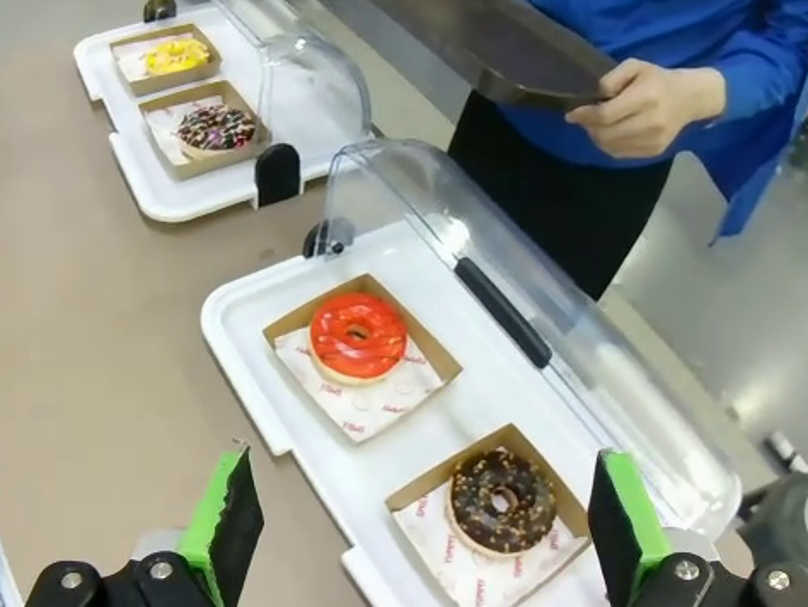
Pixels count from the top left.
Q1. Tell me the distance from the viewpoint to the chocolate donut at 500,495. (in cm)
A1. approx. 49.7 centimetres

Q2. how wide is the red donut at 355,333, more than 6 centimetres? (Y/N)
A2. Y

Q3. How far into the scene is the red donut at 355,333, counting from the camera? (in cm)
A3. approx. 58.2 centimetres

